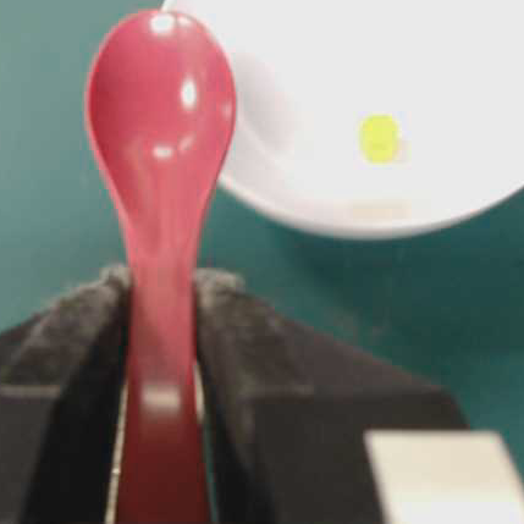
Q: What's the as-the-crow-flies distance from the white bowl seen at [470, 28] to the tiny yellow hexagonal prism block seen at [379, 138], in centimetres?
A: 6.6 centimetres.
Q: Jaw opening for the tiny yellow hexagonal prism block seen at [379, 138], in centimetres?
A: 1.5 centimetres.
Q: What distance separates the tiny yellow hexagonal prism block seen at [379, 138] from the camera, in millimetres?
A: 311 millimetres.
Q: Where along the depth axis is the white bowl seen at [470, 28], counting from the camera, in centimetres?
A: 32.7 centimetres.
